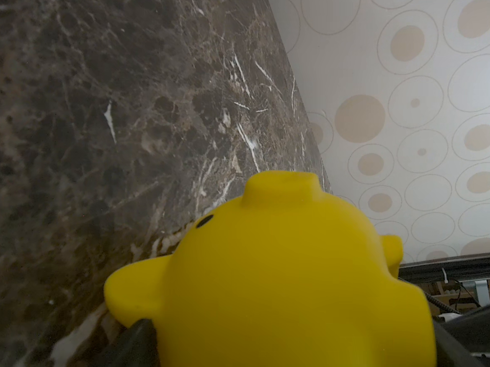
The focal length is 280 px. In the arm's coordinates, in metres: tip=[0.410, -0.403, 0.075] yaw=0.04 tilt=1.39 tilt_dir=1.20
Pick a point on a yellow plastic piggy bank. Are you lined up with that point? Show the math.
Yellow plastic piggy bank: at (295, 336)
Going straight down, the gripper lands at: (142, 345)
Error right in the image ≈ -0.023 m, after correcting for the viewing angle (in raw pixels, the point is right of the landing spot)
Error up in the image ≈ -0.005 m, after correcting for the viewing angle (in raw pixels, the point is above the landing spot)
Image right, in the arm's axes = (cos(yaw), sin(yaw)) = (cos(0.04), sin(0.04)) = (0.999, 0.040)
Image up, in the arm's axes = (-sin(yaw), cos(yaw)) = (-0.040, 0.999)
Move = error right × image right + error up × image up = -0.023 × (0.999, 0.040) + (-0.005) × (-0.040, 0.999) = (-0.023, -0.006) m
New position = tip + move = (0.410, -0.403) + (-0.023, -0.006) = (0.387, -0.409) m
Distance to move = √((-0.023)² + (-0.006)²) = 0.024 m
Lined up (within 0.02 m)? 0.024 ≥ 0.02, so no
